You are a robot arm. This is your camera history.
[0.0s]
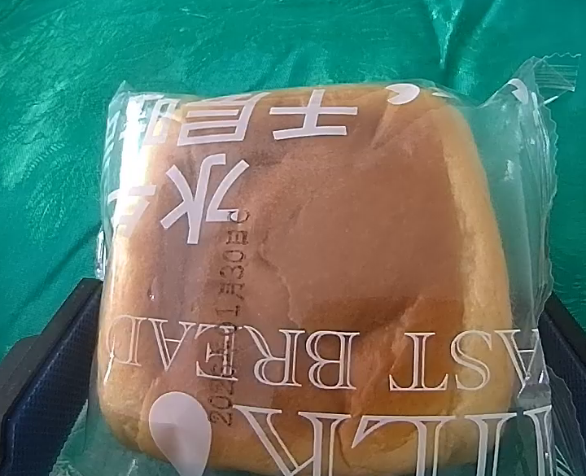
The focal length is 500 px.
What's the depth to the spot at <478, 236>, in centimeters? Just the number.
8.2

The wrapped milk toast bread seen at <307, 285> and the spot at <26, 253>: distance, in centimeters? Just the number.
10.8

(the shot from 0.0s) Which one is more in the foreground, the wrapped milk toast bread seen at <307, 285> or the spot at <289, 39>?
wrapped milk toast bread seen at <307, 285>

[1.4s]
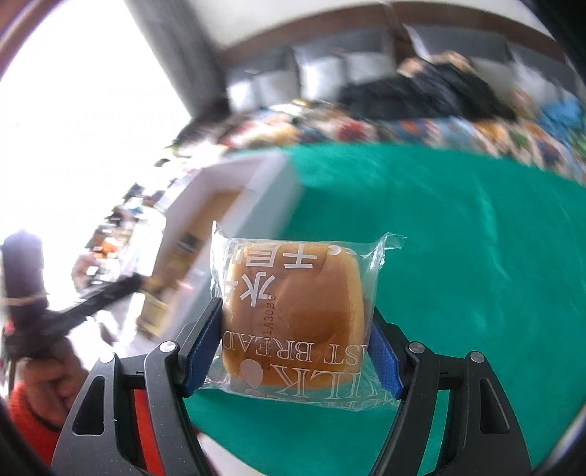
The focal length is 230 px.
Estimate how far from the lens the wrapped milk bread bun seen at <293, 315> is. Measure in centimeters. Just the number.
9.3

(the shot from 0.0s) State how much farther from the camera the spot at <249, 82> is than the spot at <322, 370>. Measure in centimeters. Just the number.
8.9

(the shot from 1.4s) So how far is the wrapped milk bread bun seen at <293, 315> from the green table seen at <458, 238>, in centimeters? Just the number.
35.1

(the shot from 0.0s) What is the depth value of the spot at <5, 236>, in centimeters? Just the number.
15.1

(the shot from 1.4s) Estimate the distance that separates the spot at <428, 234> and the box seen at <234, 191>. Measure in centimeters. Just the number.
51.0

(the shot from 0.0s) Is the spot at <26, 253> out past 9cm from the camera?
Yes

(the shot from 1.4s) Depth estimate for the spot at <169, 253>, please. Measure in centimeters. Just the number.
56.0

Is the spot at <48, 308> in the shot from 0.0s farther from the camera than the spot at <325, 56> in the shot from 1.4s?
No

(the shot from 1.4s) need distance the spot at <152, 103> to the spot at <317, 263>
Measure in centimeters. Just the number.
199.4

